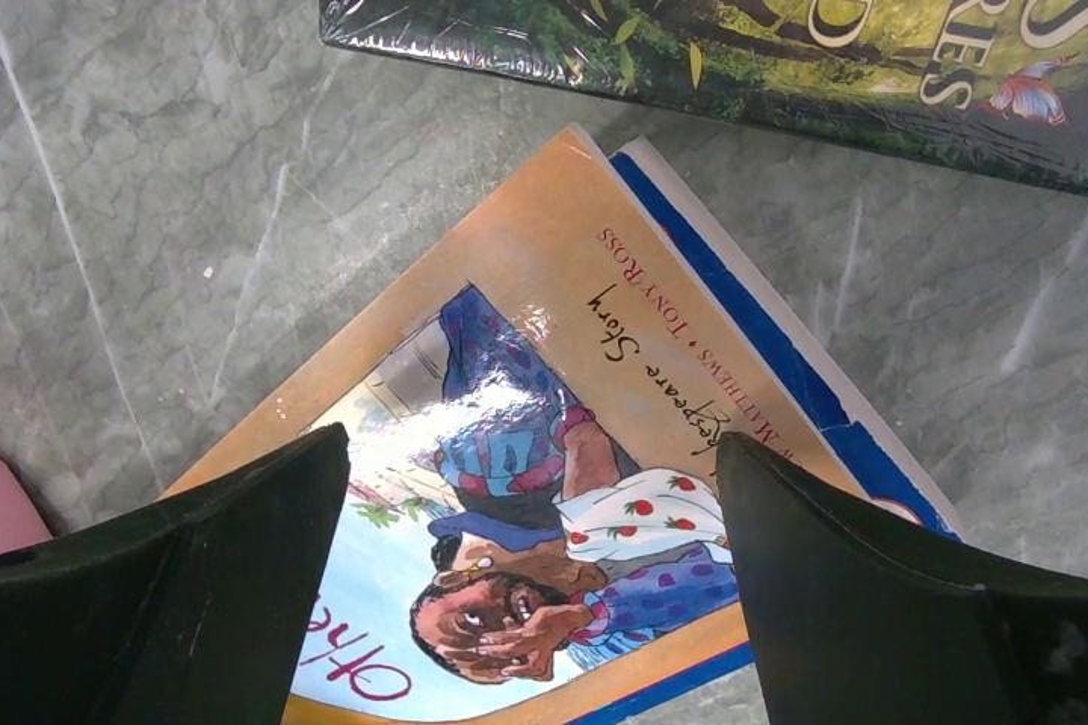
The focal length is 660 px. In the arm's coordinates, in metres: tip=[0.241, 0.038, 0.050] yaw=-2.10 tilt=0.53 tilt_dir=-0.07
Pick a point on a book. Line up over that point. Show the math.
Book: pixel (535, 384)
Going straight down, the gripper lands at: (539, 423)
Error right in the image ~ -0.001 m
Error up in the image ~ 0.011 m
Image right, in the arm's axes = (cos(yaw), sin(yaw)) = (cos(-2.10), sin(-2.10)) = (-0.505, -0.863)
Image up, in the arm's axes = (-sin(yaw), cos(yaw)) = (0.863, -0.505)
Move = error right * image right + error up * image up = -0.001 * (-0.505, -0.863) + 0.011 * (0.863, -0.505) = (0.010, -0.005) m
Goal = tip + move = (0.241, 0.038) + (0.010, -0.005) = (0.251, 0.033) m
Length of the move = sqrt(0.010**2 + (-0.005)**2) = 0.011 m
Lined up already (within 0.02 m)? 0.011 < 0.02, so yes
